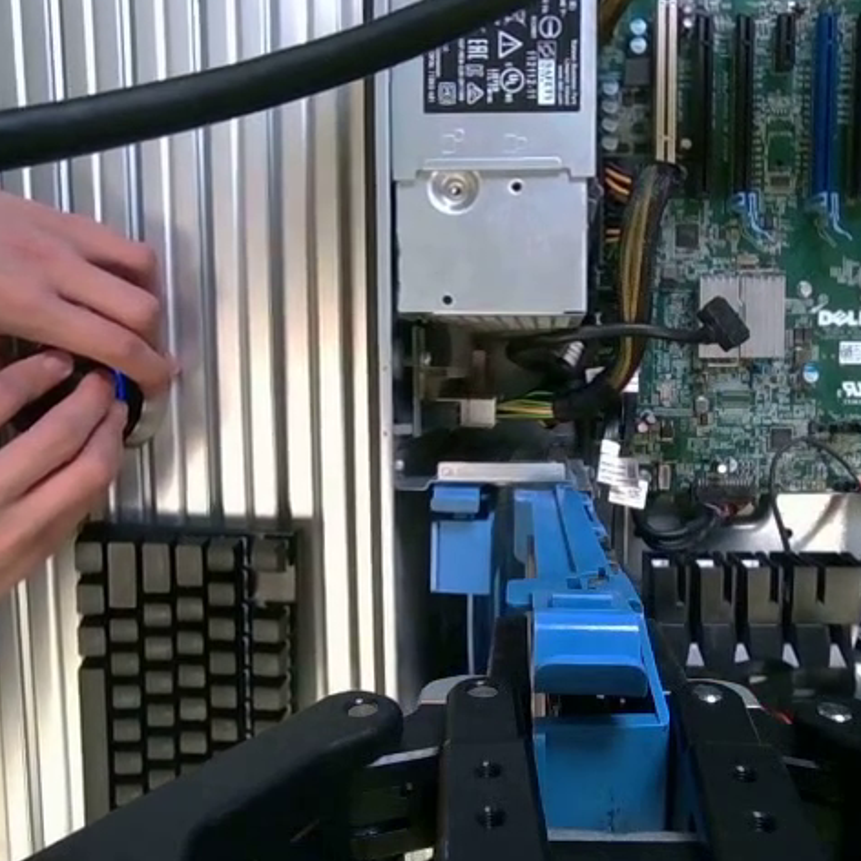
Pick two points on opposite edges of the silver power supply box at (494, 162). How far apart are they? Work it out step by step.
Real size ≈ 6.5 cm
Endpoints: (393, 162), (595, 162)
Apparent size = 595 - 393 = 202 px
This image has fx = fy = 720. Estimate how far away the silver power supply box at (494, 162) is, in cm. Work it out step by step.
Depth = focal length · real size / apparent size = 720 · 6.5 / 202 = 23.2 cm
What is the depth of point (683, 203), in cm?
37.6
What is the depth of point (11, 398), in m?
0.328
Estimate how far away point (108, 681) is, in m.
0.400
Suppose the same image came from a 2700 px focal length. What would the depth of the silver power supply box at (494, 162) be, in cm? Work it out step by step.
Depth = focal length · real size / apparent size = 2700 · 6.5 / 202 = 86.9 cm
